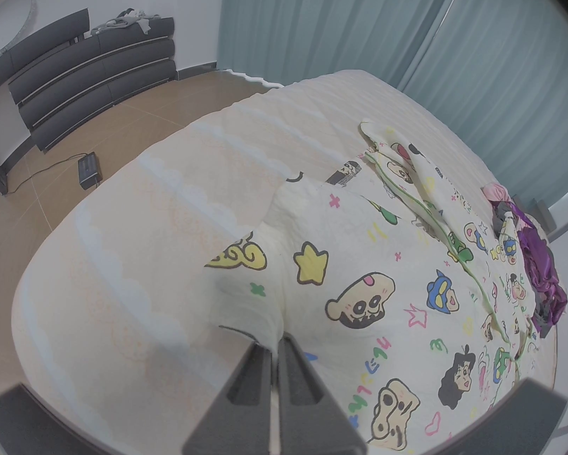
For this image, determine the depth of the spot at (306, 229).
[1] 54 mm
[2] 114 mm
2
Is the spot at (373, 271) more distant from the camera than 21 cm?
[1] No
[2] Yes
1
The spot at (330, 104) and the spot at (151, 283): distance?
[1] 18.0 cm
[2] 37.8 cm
2
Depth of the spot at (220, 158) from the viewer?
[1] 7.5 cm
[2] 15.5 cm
2
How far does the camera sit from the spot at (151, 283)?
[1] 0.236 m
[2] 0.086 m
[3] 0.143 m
2
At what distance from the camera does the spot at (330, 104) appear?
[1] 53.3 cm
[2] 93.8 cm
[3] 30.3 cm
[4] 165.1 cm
3
